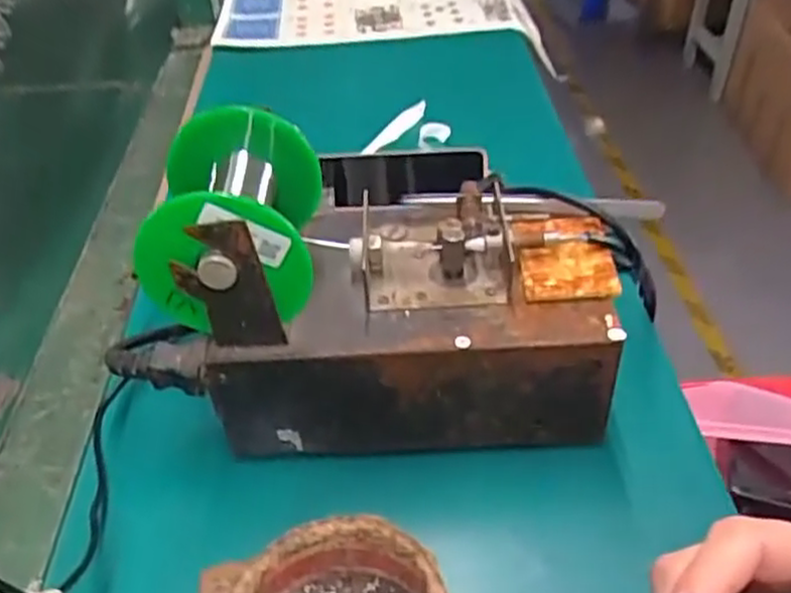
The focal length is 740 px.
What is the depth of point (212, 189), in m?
0.287
